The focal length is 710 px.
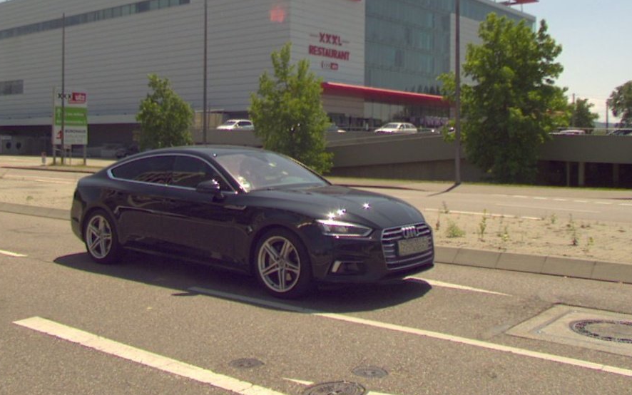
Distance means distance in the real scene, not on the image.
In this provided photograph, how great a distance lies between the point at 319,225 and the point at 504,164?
2846 centimetres

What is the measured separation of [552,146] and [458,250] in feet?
94.4

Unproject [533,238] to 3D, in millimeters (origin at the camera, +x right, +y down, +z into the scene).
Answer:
(2866, 501, 9931)

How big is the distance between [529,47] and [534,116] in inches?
130

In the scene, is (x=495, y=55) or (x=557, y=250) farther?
(x=495, y=55)

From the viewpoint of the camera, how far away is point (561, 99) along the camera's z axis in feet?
109

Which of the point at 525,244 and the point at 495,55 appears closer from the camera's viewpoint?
the point at 525,244

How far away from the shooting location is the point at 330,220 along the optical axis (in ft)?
20.9

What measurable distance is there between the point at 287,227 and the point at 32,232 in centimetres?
678

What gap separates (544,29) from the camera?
1298 inches

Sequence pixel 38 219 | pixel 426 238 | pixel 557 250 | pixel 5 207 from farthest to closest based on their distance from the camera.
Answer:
1. pixel 5 207
2. pixel 38 219
3. pixel 557 250
4. pixel 426 238

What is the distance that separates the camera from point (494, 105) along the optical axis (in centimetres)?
3290

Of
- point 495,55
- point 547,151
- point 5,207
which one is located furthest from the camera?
point 547,151

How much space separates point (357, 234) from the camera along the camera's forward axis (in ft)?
20.8

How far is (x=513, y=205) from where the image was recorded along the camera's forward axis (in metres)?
21.2

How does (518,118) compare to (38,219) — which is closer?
(38,219)

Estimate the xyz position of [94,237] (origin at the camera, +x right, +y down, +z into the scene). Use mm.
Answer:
(-2678, 477, 8458)

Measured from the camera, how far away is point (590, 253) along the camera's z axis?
853cm

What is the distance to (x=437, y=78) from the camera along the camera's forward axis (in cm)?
3534

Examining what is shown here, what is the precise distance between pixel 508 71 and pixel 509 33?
2621mm

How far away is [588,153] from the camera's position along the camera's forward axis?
34.7m

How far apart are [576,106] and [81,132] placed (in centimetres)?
3654

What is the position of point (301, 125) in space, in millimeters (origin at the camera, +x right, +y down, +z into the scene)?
(-876, -4022, 40782)
